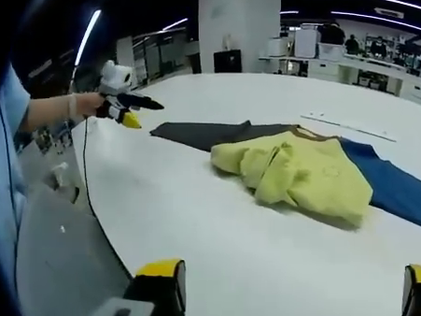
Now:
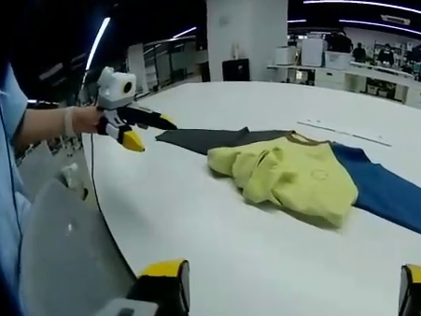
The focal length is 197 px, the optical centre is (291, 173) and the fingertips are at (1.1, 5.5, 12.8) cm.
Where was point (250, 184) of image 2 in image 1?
[263, 183]
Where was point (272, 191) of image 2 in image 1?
[287, 191]
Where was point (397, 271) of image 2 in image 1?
[402, 270]
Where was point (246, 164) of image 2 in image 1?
[256, 161]
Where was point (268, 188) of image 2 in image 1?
[283, 188]
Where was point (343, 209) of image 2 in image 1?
[362, 209]
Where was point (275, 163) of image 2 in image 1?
[287, 160]
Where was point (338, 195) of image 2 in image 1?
[355, 194]
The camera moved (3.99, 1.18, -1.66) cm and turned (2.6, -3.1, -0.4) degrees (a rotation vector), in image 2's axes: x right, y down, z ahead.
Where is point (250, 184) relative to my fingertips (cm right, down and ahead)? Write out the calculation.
Match in image 1: (263, 183)
Lens distortion: small
With the camera's turn undone = (263, 183) rotated by (-2.6, 3.1, 0.4) degrees = (274, 192)
Disparity in x = 274 − 250 = 24 px
Pixels from centre = 274 − 291 = -17 px
Depth = (focal length × move right − pixels from centre × move ahead) / disparity = (197 × 3.99 − (-17) × (-1.66)) / 24 = (786.03 − 28.22) / 24 = 757.81 / 24 = 31.6 cm
Right of the camera = (x − centre x) × depth / focal length = (250 − 291) × 31.6 / 197 = -6.6 cm
Down from the camera = (y − centre y) × depth / focal length = (184 − 173) × 31.6 / 197 = 1.8 cm
From the fingertips = (right, down, depth) − fingertips = (-6.6, 1.8, 31.6) − (1.1, 5.5, 12.8) = (-7.7, -3.7, 18.8) cm
Between the fingers? no
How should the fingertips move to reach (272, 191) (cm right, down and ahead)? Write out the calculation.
Match in image 1: (287, 191)
Lens distortion: small
With the camera's turn undone = (287, 191) rotated by (-2.6, 3.1, 0.4) degrees = (298, 200)
Disparity in x = 298 − 272 = 26 px
Pixels from centre = 298 − 291 = 7 px
Depth = (focal length × move right − pixels from centre × move ahead) / disparity = (197 × 3.99 − 7 × (-1.66)) / 26 = (786.03 − (-11.62)) / 26 = 797.65 / 26 = 30.7 cm
Right of the camera ≈ -3.1 cm
Down from the camera ≈ 2.7 cm
From the fingertips = (right, down, depth) − fingertips = (-3.1, 2.7, 30.7) − (1.1, 5.5, 12.8) = (-4.2, -2.8, 17.9) cm
Between the fingers? no
